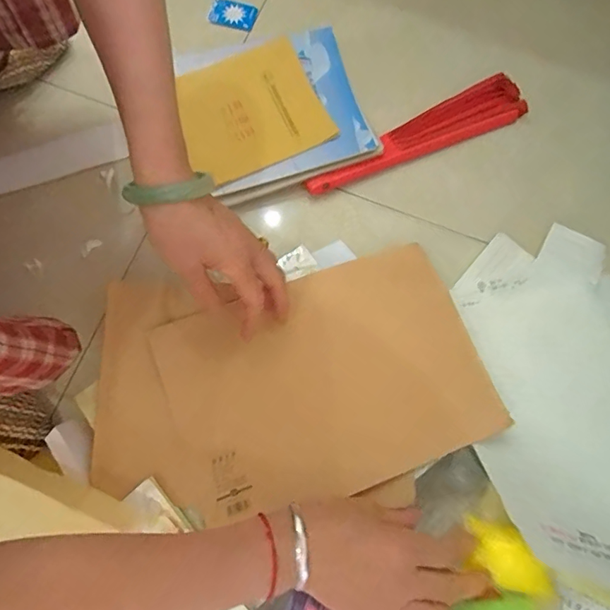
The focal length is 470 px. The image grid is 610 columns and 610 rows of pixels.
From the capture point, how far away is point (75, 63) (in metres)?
0.57

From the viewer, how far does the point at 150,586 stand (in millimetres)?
270

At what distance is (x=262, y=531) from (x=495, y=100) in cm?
52.2

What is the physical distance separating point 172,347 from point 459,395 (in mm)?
266

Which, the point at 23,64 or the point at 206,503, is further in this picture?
the point at 23,64

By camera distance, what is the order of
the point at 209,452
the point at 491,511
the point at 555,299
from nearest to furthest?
the point at 491,511 → the point at 209,452 → the point at 555,299

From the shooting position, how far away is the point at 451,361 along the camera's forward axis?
435mm

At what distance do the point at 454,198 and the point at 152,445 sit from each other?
1.373 feet

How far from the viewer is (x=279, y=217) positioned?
531 mm

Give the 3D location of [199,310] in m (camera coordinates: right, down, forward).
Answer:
(-0.100, 0.005, 0.443)

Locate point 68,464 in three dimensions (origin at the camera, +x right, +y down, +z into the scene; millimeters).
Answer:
(-212, 143, 419)

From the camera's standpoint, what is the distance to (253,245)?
0.39 meters

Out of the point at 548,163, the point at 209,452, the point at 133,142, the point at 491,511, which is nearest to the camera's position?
the point at 133,142

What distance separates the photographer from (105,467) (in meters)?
0.41

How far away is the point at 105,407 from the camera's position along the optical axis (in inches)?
16.72

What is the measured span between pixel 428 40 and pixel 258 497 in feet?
2.01

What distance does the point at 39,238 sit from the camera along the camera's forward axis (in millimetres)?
511

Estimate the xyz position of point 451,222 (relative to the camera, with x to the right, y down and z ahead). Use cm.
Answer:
(16.7, -9.4, 53.1)

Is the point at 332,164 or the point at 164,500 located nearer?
the point at 164,500

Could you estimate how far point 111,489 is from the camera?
0.40 meters

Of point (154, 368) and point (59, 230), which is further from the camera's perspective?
point (59, 230)

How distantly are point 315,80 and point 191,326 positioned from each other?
1.091ft

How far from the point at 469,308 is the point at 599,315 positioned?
13.7 centimetres
